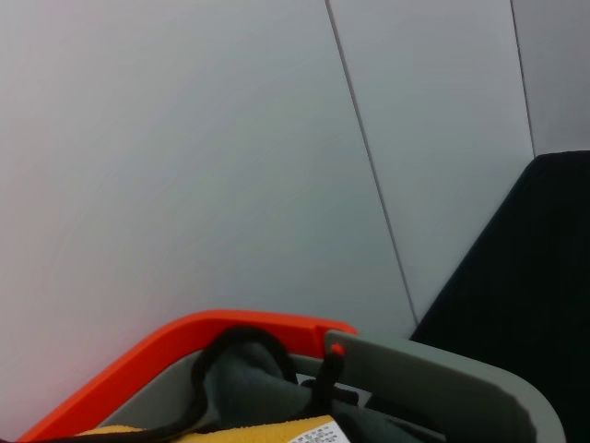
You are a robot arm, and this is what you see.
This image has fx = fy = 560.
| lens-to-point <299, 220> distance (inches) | 18 |
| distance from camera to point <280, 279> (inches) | 17 |
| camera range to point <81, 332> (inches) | 13 |
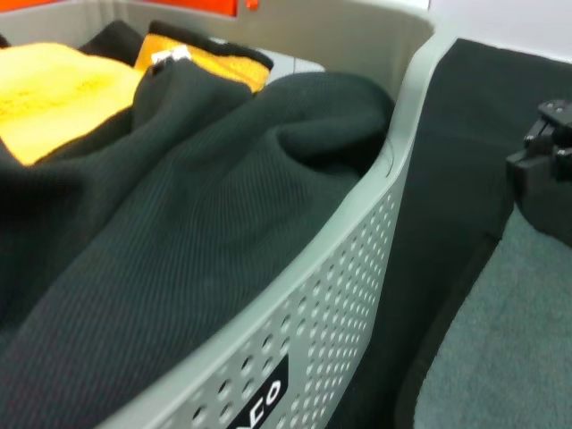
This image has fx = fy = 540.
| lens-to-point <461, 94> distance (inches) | 27 |
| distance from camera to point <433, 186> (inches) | 20 |
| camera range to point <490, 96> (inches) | 27 |
